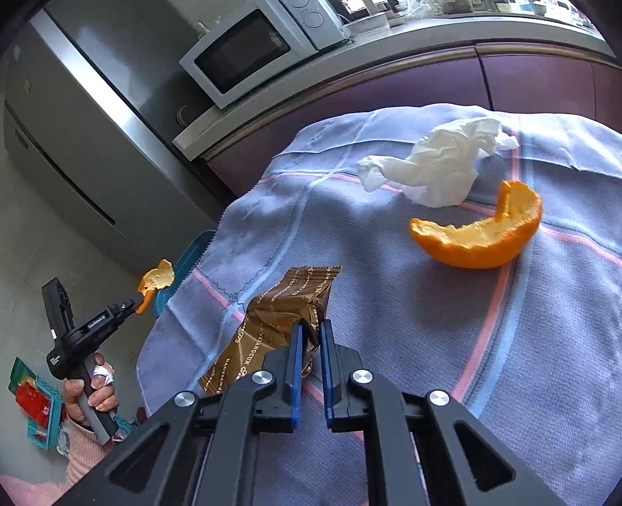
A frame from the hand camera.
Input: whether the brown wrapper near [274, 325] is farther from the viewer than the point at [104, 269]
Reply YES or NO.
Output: NO
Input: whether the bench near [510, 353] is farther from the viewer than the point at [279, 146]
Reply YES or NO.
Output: NO
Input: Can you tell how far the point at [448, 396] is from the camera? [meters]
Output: around 0.062 meters
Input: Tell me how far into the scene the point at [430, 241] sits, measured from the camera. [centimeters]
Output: around 10.7 centimeters
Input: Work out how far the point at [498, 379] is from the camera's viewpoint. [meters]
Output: around 0.076 meters
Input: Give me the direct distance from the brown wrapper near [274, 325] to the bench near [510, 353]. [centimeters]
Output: around 12.3 centimeters
